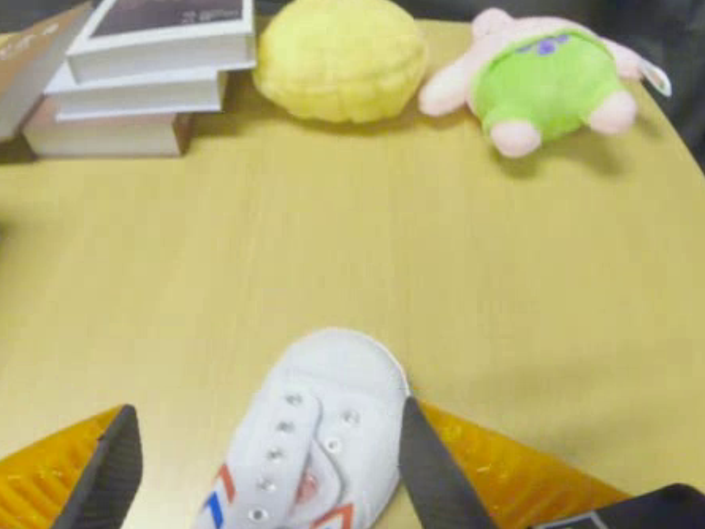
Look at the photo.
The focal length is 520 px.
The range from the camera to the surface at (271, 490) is 23 centimetres.
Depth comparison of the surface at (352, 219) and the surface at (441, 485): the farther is the surface at (352, 219).
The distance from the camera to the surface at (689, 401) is 29 centimetres.
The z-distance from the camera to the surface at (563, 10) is 66 centimetres.
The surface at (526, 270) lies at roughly 36 centimetres from the camera.
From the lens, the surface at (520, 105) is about 40 centimetres away.
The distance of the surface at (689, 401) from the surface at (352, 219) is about 30 centimetres.
